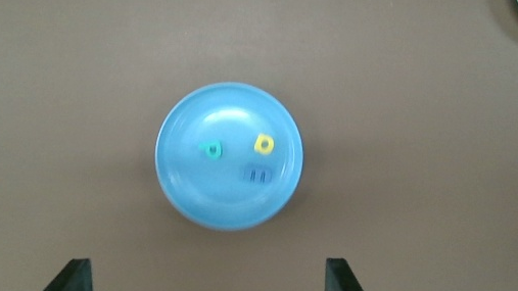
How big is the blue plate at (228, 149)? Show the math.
Physical size: about 19.9 cm
Opposite edges: (177, 208), (281, 104)
Apparent size = sqrt((281 - 177)^2 + (208 - 104)^2) = 147 px
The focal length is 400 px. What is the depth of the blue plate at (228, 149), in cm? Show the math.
Distance = focal length * physical size / apparent size = 400 * 19.9 / 147 = 54.1 cm
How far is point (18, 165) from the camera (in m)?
0.556
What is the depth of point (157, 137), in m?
0.527
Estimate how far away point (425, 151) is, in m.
0.559
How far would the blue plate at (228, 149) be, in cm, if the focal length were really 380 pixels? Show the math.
Distance = focal length * physical size / apparent size = 380 * 19.9 / 147 = 51.4 cm
